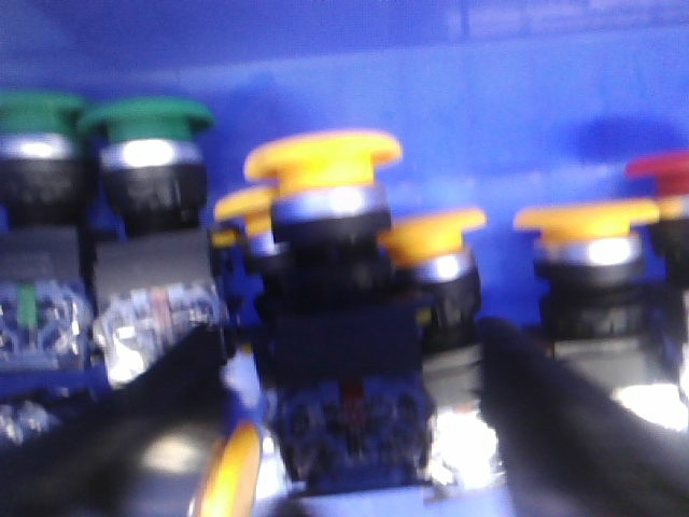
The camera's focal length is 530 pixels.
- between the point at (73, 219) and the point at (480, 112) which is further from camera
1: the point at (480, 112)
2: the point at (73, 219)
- 1
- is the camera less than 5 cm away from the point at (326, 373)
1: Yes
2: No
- 2
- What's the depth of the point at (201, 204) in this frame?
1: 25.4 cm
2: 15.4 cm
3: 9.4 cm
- 2
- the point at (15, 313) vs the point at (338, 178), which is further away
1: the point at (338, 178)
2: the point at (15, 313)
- 2
